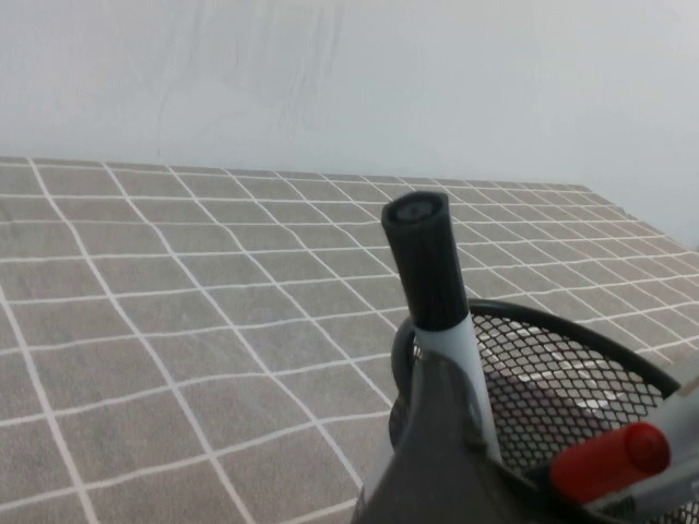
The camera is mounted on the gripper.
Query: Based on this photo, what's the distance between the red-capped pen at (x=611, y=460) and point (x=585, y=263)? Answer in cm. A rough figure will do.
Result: 48
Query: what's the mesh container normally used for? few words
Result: Holding pens and other stationery.
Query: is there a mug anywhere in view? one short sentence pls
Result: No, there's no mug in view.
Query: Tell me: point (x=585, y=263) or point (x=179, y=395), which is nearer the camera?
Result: point (x=179, y=395)
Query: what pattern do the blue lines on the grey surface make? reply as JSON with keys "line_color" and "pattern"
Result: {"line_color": "white, not blue", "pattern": "grid"}
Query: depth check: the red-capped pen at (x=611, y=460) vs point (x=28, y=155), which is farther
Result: point (x=28, y=155)
